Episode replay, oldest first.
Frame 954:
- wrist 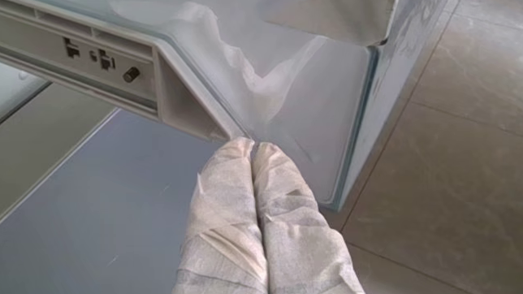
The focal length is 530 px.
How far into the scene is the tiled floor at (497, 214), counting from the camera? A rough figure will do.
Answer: roughly 136 centimetres
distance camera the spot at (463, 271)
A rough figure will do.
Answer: roughly 124 centimetres
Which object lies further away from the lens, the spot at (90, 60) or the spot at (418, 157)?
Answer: the spot at (418, 157)
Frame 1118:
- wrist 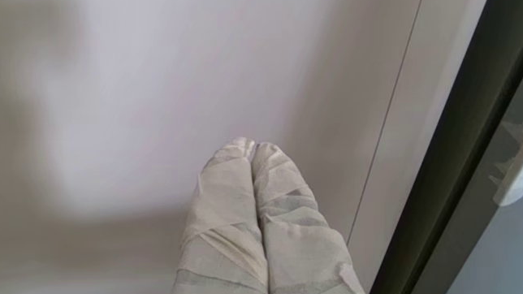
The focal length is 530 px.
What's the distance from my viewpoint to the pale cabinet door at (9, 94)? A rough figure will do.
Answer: roughly 38 centimetres
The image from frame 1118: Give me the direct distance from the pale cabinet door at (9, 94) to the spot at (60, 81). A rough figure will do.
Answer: roughly 4 centimetres
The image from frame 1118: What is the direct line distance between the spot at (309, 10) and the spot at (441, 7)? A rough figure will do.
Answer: roughly 12 centimetres
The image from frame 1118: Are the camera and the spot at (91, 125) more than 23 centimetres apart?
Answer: yes
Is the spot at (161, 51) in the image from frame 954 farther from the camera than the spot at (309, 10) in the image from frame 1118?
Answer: no
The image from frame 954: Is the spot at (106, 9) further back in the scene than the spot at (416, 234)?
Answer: no
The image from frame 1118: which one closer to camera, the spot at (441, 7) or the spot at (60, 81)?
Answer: the spot at (60, 81)
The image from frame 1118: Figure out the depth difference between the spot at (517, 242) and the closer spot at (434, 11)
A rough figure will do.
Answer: roughly 17 centimetres
